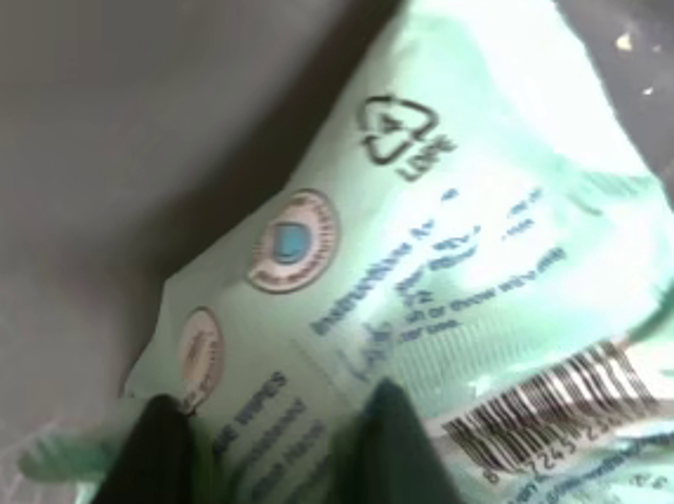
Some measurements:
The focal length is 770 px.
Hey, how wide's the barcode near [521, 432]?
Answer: I'd put it at 1.1 centimetres.
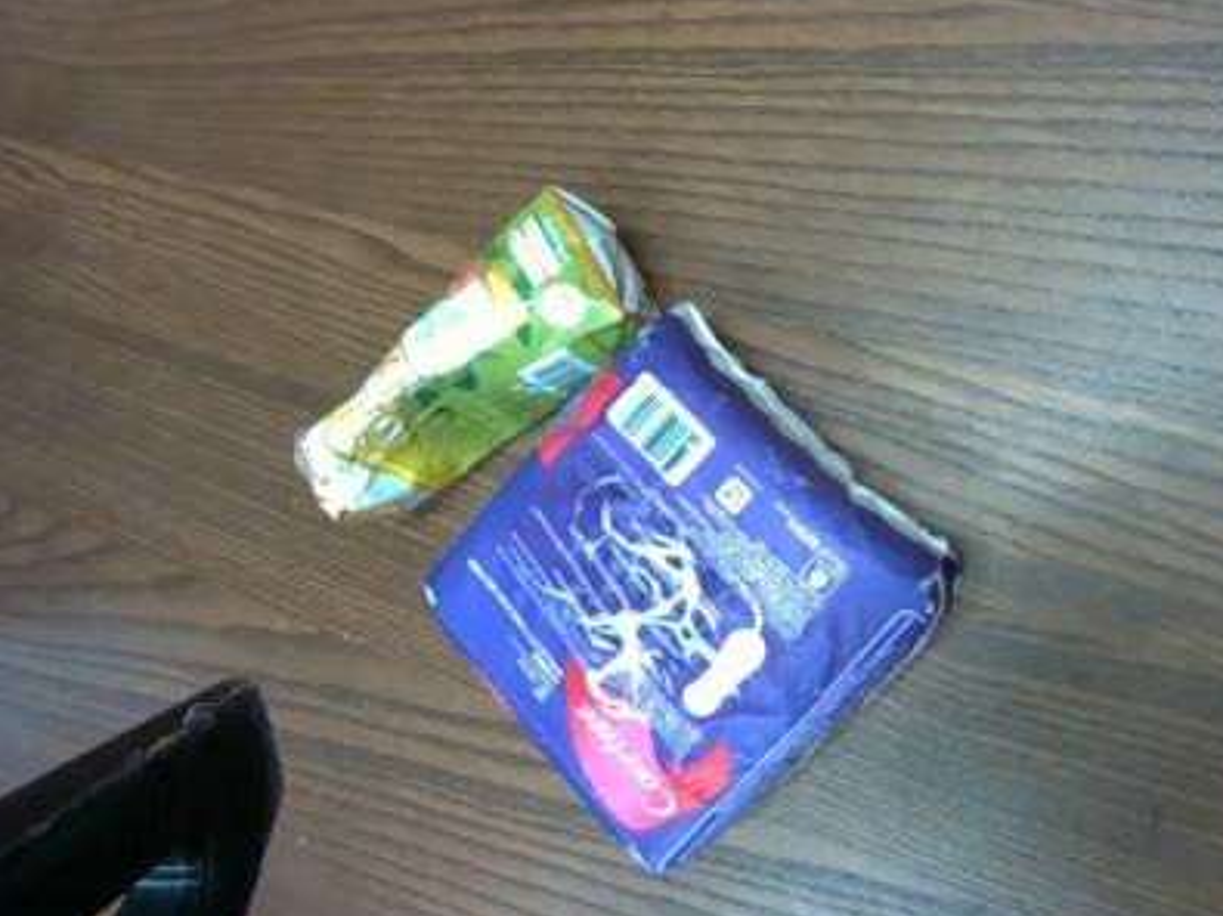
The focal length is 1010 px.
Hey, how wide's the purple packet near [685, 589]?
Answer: I'd put it at 12.4 centimetres.
